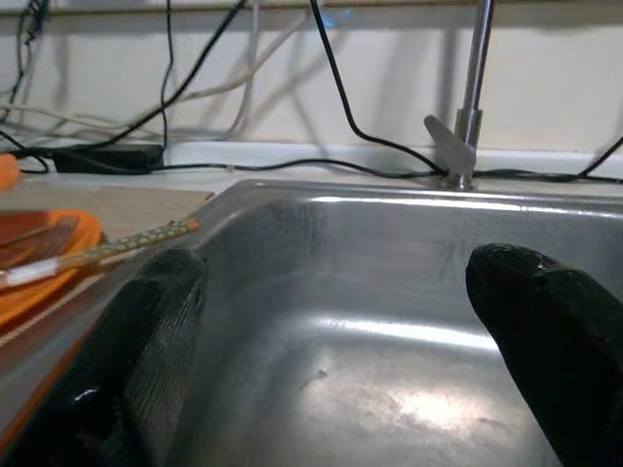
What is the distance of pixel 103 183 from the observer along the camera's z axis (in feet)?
1.603

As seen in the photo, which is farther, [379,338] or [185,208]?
[379,338]

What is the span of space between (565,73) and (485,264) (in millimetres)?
468

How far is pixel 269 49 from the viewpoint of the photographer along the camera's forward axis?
0.486m

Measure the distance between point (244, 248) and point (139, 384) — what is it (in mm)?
332

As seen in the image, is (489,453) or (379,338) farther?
(379,338)

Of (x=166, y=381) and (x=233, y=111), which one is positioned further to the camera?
(x=233, y=111)

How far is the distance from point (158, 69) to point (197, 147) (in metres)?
0.114

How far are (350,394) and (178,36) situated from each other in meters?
0.482

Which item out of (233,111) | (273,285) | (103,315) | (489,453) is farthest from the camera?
(233,111)

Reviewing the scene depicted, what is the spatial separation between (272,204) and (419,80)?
0.242 meters

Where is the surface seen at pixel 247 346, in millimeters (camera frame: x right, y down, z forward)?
(-61, 125, 407)

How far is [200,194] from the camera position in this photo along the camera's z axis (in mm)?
433

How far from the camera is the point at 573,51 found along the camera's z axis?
16.87 inches

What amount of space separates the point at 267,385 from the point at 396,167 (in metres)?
0.303

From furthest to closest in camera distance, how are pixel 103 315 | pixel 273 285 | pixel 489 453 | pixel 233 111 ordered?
pixel 233 111, pixel 273 285, pixel 489 453, pixel 103 315

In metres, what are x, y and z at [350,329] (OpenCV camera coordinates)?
(0.053, 0.121, 0.461)

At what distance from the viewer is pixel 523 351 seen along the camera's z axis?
0.079m

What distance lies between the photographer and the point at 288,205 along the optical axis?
42.6 centimetres

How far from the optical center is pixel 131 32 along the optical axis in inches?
20.37

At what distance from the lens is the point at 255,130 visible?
542mm

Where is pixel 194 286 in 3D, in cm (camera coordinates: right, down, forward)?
(-2.6, 1.4, 8.9)

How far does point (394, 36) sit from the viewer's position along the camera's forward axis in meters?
0.464
